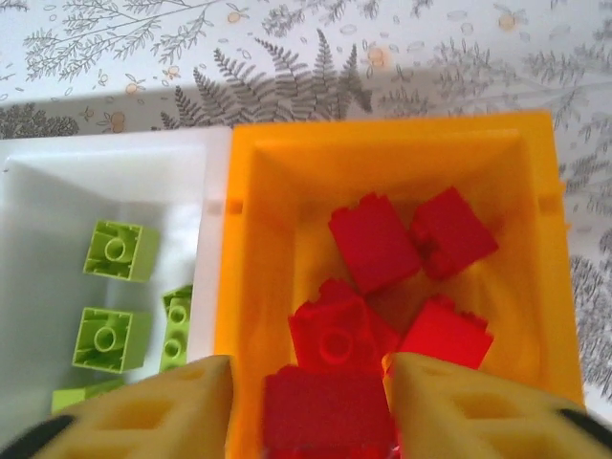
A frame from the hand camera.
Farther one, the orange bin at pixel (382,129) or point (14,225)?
point (14,225)
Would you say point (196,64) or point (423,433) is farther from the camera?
point (196,64)
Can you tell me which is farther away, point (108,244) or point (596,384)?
point (108,244)
